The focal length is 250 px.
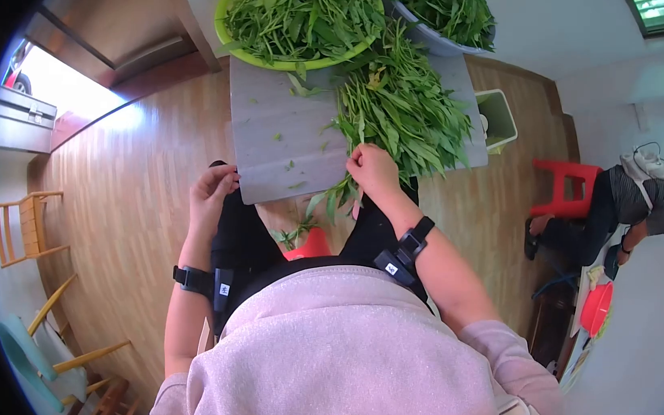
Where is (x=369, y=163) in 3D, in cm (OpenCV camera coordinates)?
(5.9, -7.1, 39.2)

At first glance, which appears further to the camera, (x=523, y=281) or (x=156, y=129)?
(x=523, y=281)

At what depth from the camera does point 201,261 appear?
327mm

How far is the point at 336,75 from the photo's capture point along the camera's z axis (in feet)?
1.526

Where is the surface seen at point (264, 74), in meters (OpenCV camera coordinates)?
(-0.140, -0.265, 0.434)

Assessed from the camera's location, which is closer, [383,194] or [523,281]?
[383,194]

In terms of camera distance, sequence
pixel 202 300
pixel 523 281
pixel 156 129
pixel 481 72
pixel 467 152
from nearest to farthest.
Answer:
1. pixel 202 300
2. pixel 467 152
3. pixel 156 129
4. pixel 481 72
5. pixel 523 281

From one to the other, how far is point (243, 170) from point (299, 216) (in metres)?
0.498

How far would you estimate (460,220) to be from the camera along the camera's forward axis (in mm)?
1088

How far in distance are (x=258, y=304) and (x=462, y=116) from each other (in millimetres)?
488

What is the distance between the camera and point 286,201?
0.898m

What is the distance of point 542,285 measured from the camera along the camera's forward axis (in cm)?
126.4

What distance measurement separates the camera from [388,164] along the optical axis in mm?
399

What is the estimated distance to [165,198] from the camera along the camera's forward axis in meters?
0.817

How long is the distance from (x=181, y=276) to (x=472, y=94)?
2.360 ft

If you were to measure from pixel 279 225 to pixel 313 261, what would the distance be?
466mm

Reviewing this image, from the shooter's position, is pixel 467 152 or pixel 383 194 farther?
pixel 467 152

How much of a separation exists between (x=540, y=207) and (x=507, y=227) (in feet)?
0.965

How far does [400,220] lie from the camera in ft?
1.173

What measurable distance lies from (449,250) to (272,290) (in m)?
0.240

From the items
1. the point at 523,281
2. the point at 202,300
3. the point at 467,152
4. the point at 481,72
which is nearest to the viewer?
the point at 202,300

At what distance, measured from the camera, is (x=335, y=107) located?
18.16 inches

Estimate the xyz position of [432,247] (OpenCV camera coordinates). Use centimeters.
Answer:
(14.2, 5.7, 33.0)
